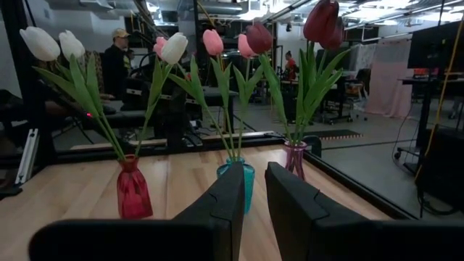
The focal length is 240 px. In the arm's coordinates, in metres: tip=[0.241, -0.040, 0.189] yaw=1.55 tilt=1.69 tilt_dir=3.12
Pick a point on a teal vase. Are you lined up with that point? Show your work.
Teal vase: pixel (250, 170)
Spot straight below the gripper: below the picture
Gap right in the picture ~ 0.014 m
Gap up in the picture ~ 0.289 m
Picture right, in the arm's axes = (cos(yaw), sin(yaw)) = (cos(1.55), sin(1.55)) = (0.021, 1.000)
Picture up, in the arm's axes = (-sin(yaw), cos(yaw)) = (-1.000, 0.021)
Move = gap right * picture right + gap up * picture up = 0.014 * (0.021, 1.000) + 0.289 * (-1.000, 0.021) = (-0.289, 0.020) m
Target = tip + move = (0.241, -0.040) + (-0.289, 0.020) = (-0.048, -0.020) m
Length of the move = sqrt((-0.289)**2 + 0.020**2) = 0.290 m
Lined up (within 0.02 m)? 0.290 >= 0.02, so no
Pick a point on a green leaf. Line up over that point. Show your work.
Green leaf: pixel (67, 85)
Spot straight below the gripper: below the picture
Gap right in the picture ~ -0.264 m
Gap up in the picture ~ 0.258 m
Picture right, in the arm's axes = (cos(yaw), sin(yaw)) = (cos(1.55), sin(1.55)) = (0.021, 1.000)
Picture up, in the arm's axes = (-sin(yaw), cos(yaw)) = (-1.000, 0.021)
Move = gap right * picture right + gap up * picture up = -0.264 * (0.021, 1.000) + 0.258 * (-1.000, 0.021) = (-0.264, -0.259) m
Target = tip + move = (0.241, -0.040) + (-0.264, -0.259) = (-0.023, -0.299) m
Length of the move = sqrt((-0.264)**2 + (-0.259)**2) = 0.370 m
Lined up before moving (within 0.02 m)? 0.370 >= 0.02, so no
